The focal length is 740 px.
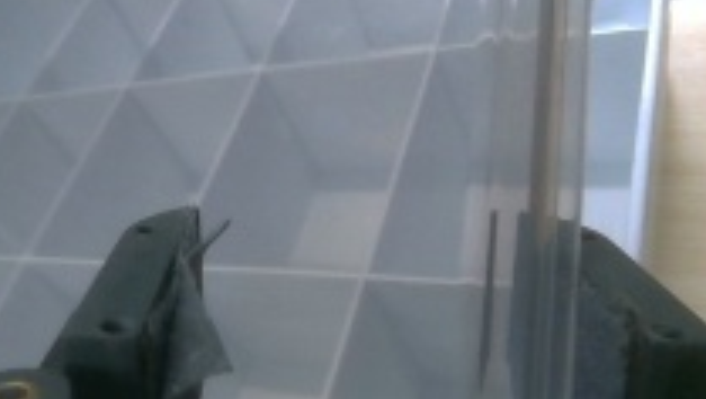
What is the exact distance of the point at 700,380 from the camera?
8.2 cm

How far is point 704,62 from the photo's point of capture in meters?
0.26

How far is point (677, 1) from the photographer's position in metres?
0.28

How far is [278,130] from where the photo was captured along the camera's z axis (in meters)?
0.26
